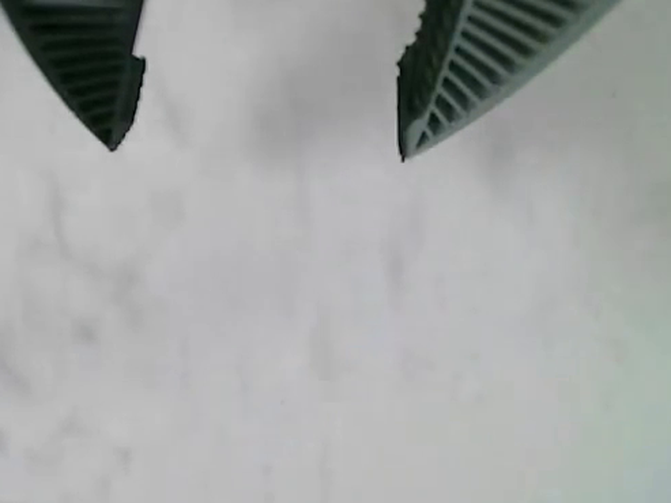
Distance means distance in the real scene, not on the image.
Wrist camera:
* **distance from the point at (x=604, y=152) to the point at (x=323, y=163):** 7.0 centimetres
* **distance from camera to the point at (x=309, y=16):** 14.0 centimetres
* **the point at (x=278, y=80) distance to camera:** 14.3 centimetres
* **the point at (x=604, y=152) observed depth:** 15.1 centimetres
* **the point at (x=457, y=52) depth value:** 9.9 centimetres
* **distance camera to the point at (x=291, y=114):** 14.6 centimetres
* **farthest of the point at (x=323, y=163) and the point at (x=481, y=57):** The point at (x=323, y=163)
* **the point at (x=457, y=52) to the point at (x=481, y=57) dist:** 0.4 centimetres
